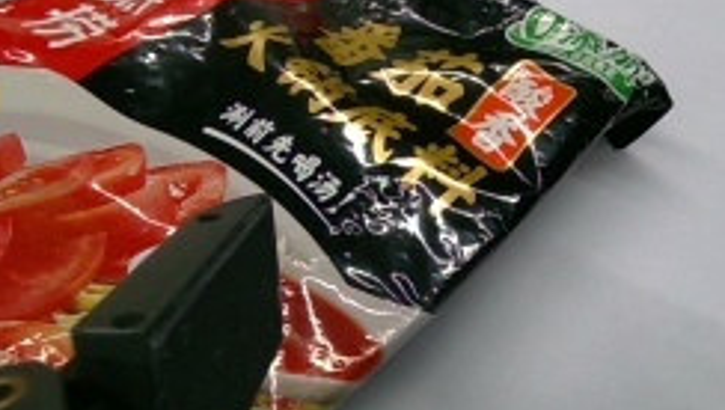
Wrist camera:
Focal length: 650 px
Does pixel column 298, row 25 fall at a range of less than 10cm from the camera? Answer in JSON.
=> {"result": false}
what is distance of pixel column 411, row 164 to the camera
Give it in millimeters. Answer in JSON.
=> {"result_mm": 139}
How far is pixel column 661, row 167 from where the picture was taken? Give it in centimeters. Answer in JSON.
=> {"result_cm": 17.9}
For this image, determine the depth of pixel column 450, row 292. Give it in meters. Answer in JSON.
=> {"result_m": 0.126}
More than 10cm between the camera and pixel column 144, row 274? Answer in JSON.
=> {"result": false}
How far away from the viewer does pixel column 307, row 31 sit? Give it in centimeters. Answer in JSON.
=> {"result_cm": 17.2}
